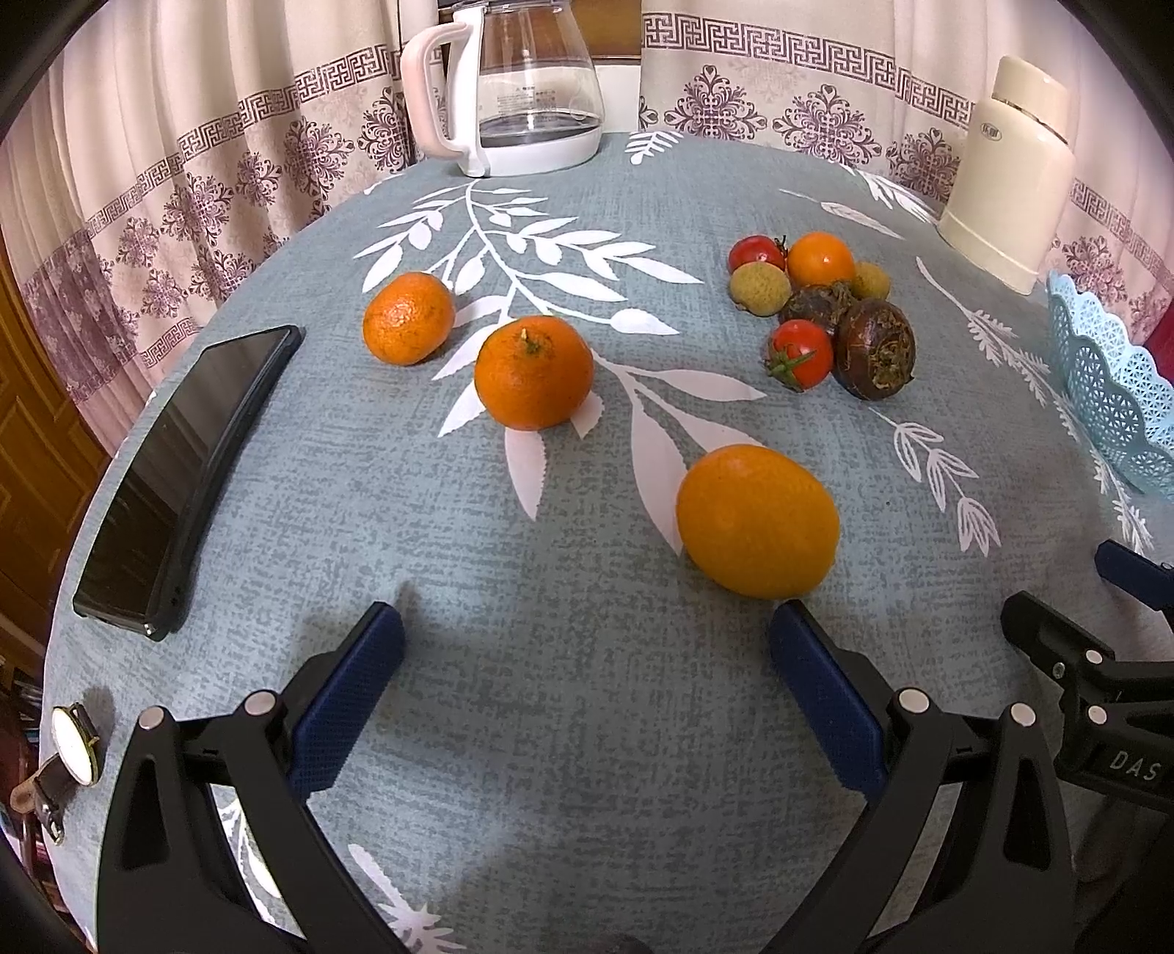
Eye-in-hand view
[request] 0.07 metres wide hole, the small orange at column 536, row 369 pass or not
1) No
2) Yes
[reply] 2) Yes
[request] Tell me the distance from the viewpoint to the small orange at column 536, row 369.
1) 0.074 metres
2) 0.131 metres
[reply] 2) 0.131 metres
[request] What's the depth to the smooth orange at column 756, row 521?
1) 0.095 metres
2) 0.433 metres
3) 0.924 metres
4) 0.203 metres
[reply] 1) 0.095 metres
